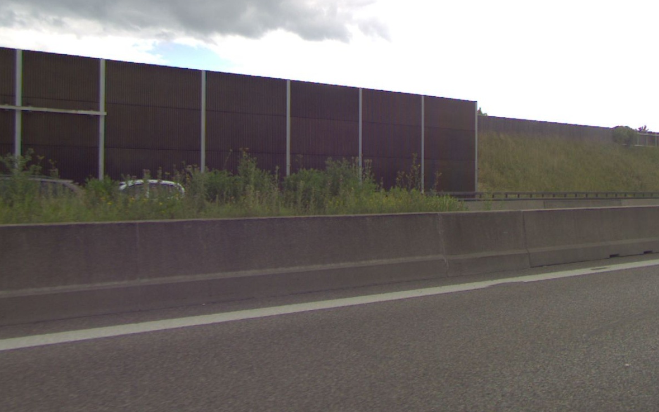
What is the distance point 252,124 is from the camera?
29215 millimetres

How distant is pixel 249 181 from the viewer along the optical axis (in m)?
9.23

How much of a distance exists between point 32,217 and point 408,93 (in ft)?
102

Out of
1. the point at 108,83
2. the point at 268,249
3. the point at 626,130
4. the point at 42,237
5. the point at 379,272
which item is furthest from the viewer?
the point at 626,130

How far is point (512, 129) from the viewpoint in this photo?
58231mm

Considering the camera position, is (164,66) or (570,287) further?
(164,66)

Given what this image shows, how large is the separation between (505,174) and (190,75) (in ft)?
101

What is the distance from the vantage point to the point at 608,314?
6276 millimetres

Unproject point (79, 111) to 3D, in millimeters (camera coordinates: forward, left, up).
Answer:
(24335, 11465, 4146)

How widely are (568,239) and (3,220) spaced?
8.82m

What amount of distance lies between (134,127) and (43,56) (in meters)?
4.96

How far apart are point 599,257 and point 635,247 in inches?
55.8

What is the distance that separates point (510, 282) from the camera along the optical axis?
7835 mm

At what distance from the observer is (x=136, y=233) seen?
5862 millimetres

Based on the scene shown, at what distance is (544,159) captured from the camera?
54.7 metres

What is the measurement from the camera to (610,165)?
5949cm

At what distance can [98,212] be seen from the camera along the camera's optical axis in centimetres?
620

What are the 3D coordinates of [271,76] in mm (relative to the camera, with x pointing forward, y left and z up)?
(29791, 3213, 6868)

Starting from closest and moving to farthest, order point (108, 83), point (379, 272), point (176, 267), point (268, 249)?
1. point (176, 267)
2. point (268, 249)
3. point (379, 272)
4. point (108, 83)

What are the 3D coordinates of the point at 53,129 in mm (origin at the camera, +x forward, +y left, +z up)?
(23836, 12360, 3288)

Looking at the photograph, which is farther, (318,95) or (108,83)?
(318,95)

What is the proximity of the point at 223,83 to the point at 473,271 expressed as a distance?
22263 mm

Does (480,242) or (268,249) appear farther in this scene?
(480,242)
